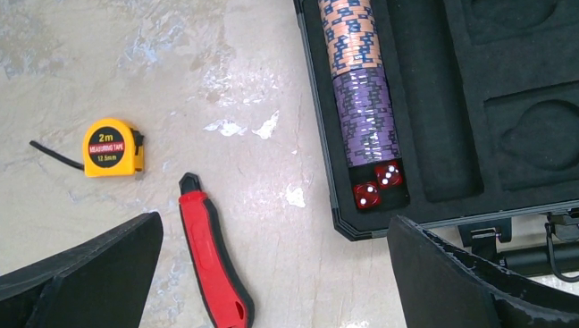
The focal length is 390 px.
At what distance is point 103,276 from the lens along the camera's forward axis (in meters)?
0.10

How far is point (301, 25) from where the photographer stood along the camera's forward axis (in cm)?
30.4

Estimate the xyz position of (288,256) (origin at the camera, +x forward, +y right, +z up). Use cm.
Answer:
(35.3, -0.1, -8.4)

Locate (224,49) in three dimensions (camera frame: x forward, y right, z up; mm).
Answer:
(372, -63, 111)

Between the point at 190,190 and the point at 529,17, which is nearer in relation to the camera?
the point at 529,17

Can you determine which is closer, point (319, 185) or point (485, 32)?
point (485, 32)

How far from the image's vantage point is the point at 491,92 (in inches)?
10.76

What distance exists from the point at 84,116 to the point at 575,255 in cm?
45.9

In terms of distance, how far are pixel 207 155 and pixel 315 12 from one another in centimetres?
16.5

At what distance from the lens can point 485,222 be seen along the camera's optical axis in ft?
0.90

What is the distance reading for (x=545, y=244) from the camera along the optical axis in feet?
1.00

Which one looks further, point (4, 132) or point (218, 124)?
point (4, 132)

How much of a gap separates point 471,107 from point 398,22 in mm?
92

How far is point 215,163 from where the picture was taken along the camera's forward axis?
1.214 ft

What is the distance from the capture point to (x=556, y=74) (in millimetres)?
264

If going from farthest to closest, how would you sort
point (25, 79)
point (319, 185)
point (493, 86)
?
point (25, 79) → point (319, 185) → point (493, 86)

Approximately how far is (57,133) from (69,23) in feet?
0.39

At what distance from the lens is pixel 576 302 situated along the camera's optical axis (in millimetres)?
68

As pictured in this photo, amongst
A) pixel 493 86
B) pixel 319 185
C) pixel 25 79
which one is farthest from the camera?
pixel 25 79

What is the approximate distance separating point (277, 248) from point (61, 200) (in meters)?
0.24

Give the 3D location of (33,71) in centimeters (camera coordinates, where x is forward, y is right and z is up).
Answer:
(41.6, -27.8, 10.0)

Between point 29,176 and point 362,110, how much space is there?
0.36 m

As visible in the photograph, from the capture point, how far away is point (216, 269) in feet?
1.14
